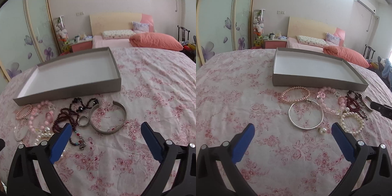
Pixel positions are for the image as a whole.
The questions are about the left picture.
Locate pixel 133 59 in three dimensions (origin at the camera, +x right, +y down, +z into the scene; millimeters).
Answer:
(119, -133, 286)

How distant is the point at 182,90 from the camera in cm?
16.5

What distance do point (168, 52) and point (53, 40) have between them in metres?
2.20

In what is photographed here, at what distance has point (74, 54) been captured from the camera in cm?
32.6

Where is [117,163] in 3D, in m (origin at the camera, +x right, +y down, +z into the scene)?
(0.026, 0.094, 0.108)

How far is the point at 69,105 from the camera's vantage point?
0.635 ft

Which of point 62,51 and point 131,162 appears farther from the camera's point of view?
point 62,51

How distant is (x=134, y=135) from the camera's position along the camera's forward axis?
5.17 inches

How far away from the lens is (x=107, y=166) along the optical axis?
0.352 feet

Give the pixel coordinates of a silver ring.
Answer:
(83, 120)

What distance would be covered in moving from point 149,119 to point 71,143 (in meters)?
0.14

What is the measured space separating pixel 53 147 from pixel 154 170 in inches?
5.40

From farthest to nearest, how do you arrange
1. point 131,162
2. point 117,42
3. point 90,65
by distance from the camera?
point 117,42, point 90,65, point 131,162

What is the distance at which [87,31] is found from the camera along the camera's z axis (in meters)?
1.73

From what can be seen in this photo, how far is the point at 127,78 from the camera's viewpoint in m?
0.22

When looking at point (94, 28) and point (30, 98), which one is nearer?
point (30, 98)

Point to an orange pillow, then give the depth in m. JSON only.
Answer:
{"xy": [155, 40], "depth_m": 0.805}

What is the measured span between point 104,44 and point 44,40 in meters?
1.17

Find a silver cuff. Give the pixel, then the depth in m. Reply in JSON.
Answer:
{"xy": [109, 119], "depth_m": 0.159}

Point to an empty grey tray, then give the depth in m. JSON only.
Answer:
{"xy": [70, 91], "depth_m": 0.190}

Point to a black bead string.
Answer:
(82, 104)

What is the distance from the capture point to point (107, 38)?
145.2 cm
